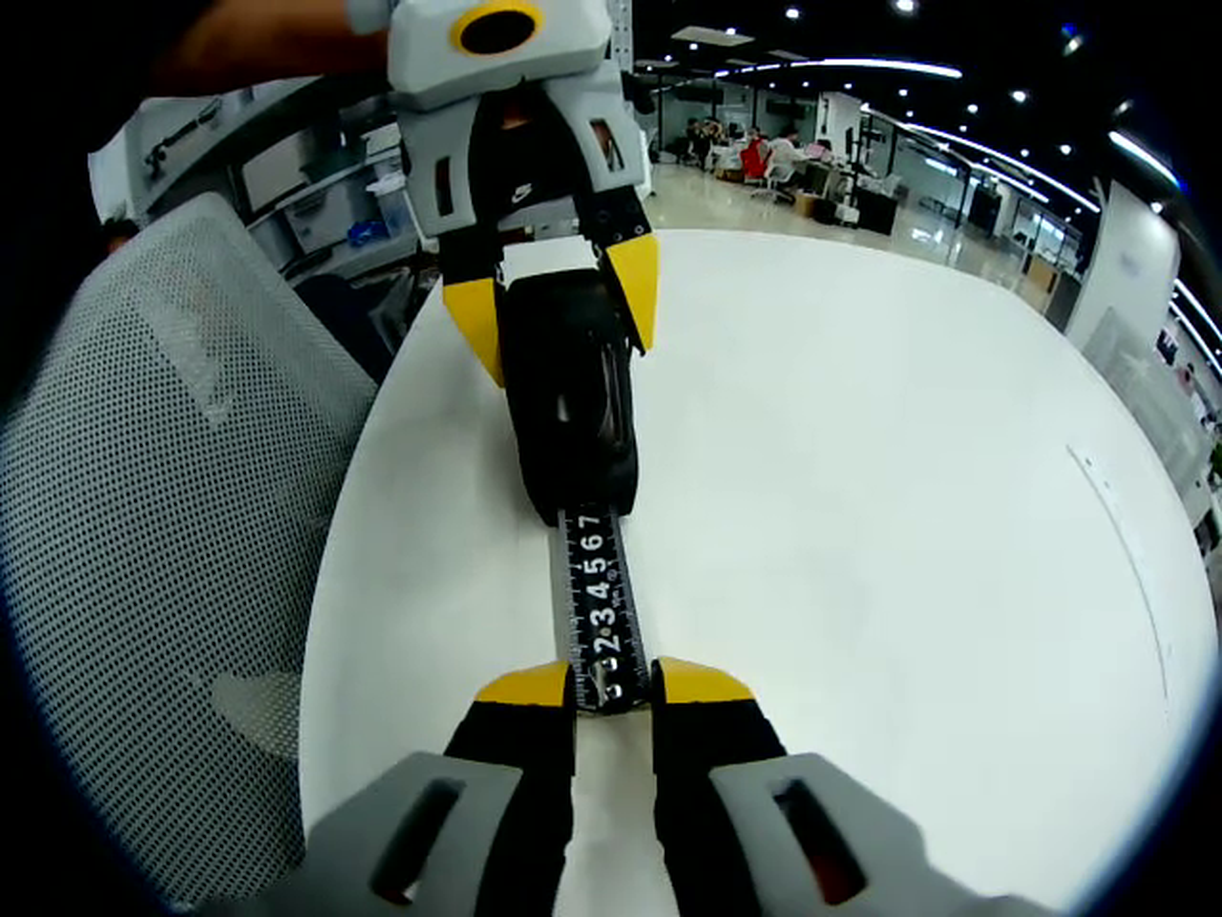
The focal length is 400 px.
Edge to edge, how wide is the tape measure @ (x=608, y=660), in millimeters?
I'd say 20mm.
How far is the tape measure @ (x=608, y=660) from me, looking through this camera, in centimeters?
It's about 11.1cm away.
